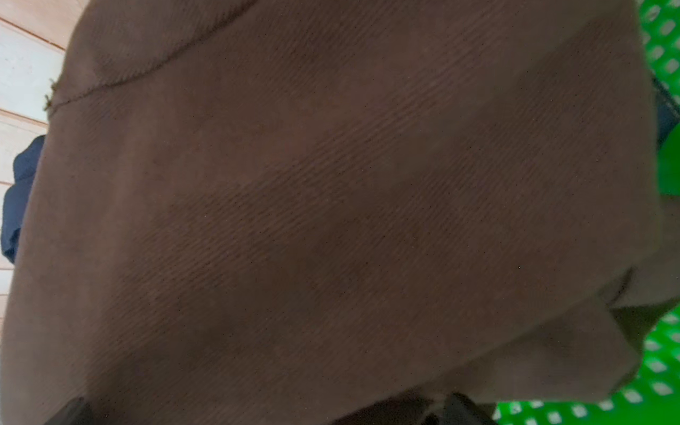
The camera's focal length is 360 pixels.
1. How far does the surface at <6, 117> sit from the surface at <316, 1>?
~27.0 cm
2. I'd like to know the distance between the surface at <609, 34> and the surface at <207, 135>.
~9.9 cm
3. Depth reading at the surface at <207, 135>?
~8.3 cm
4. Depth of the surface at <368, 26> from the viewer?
~8.0 cm
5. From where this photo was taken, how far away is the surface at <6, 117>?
~21.4 cm
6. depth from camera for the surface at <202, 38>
~8.4 cm
